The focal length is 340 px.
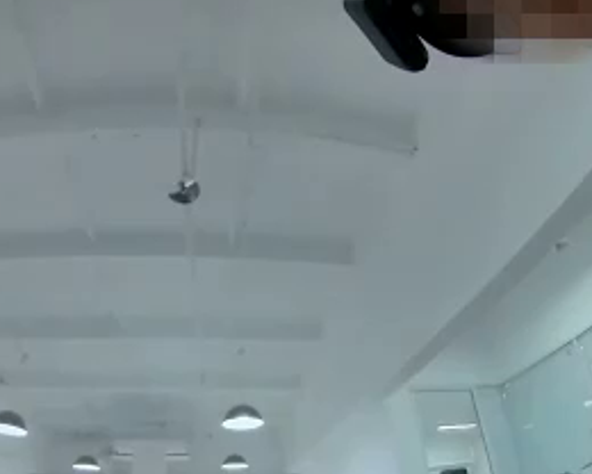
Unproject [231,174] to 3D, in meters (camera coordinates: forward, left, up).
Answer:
(3.616, 0.647, 0.647)

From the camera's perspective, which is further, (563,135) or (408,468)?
(408,468)

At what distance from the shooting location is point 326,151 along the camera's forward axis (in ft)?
11.661

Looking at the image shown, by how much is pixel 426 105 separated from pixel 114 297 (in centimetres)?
447.7

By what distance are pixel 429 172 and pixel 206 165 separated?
2143 mm

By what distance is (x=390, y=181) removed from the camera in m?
3.877

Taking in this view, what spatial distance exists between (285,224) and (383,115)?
5.303ft

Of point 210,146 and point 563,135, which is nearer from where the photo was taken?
point 563,135

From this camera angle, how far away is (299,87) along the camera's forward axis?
10.091 feet

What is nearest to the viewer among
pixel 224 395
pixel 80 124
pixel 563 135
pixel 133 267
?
pixel 563 135

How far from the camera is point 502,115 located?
2.475 meters

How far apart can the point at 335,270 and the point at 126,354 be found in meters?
3.757

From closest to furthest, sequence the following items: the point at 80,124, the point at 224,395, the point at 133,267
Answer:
the point at 80,124
the point at 133,267
the point at 224,395

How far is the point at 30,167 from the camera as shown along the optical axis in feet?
10.162

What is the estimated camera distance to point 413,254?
3484 millimetres

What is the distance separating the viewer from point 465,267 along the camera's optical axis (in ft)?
8.726

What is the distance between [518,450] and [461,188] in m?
3.865

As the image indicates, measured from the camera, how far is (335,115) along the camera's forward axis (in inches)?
129.33

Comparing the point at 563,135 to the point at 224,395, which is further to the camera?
the point at 224,395

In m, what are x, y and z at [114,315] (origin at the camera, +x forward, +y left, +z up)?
(4.860, 2.790, -1.061)

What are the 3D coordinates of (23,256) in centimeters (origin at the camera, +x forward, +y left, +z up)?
(380.3, 341.9, -0.6)

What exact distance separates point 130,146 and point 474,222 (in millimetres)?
3057

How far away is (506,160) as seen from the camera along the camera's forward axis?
239.3 cm
